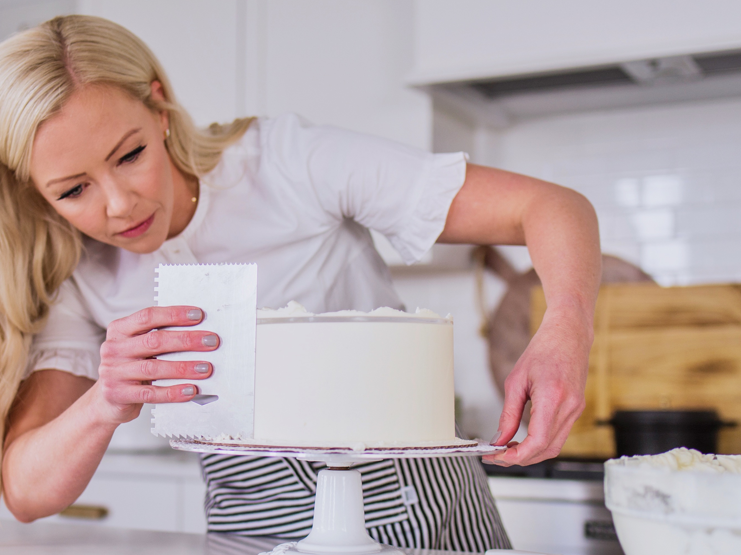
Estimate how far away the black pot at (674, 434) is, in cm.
207.6
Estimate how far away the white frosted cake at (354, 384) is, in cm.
76.5
